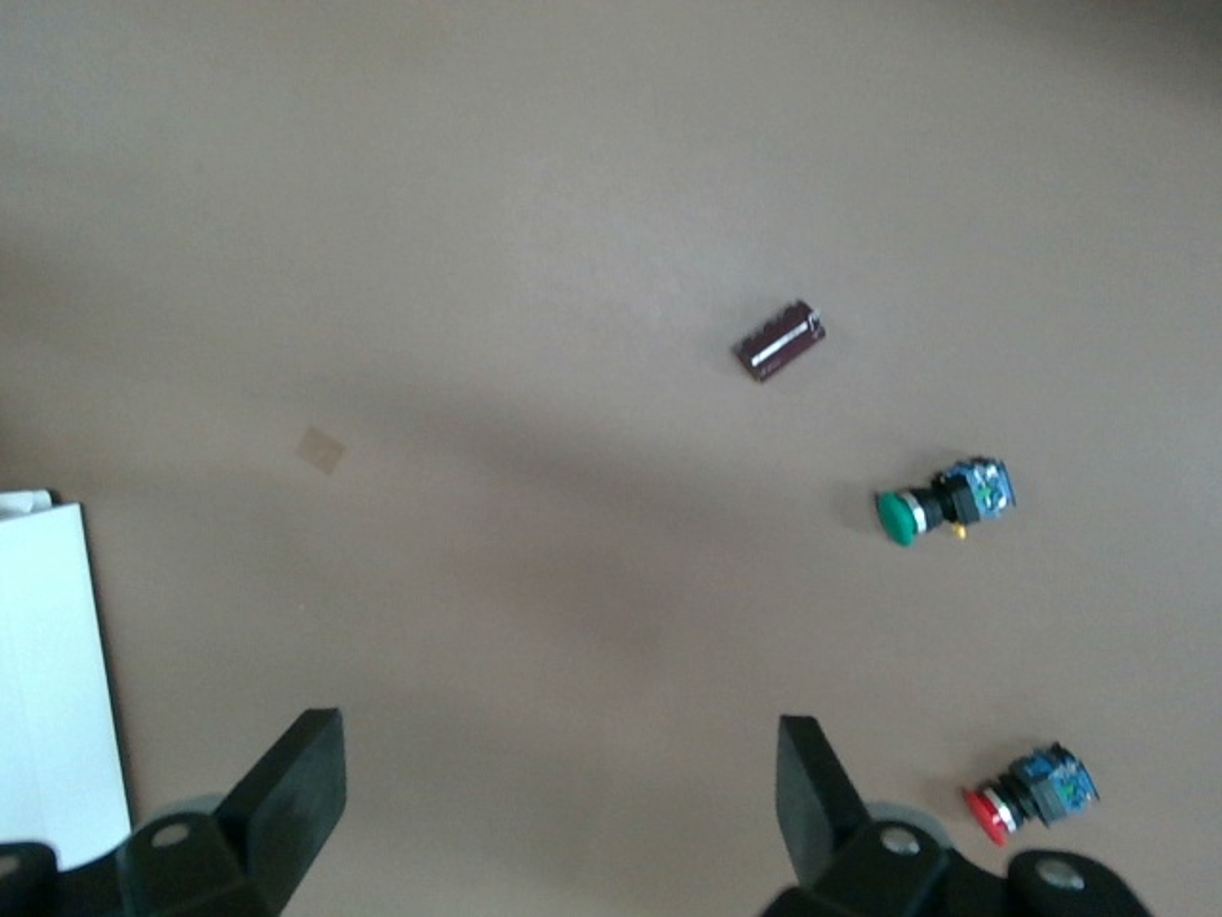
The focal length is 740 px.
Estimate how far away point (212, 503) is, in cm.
52.1
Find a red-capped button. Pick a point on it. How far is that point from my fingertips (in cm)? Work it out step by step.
Where the fingertips would meet: pixel (567, 730), depth ≈ 16.4 cm
Red-capped button: pixel (1030, 791), depth ≈ 50.5 cm
Forward = object depth - fingertip depth = 50.5 - 16.4 = 34.1 cm
Right of the fingertips ≈ 29.7 cm
Down from the fingertips ≈ 16.8 cm
Total distance = sqrt(forward^2 + right^2 + down^2) = sqrt(34.1^2 + 29.7^2 + 16.8^2) = 48.2 cm
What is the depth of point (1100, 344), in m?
0.482
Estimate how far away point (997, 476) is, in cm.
47.3
